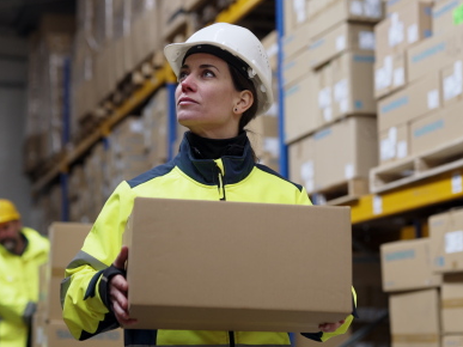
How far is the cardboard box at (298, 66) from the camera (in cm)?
624.2
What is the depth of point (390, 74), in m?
5.297
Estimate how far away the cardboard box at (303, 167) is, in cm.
615.2
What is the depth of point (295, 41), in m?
6.262
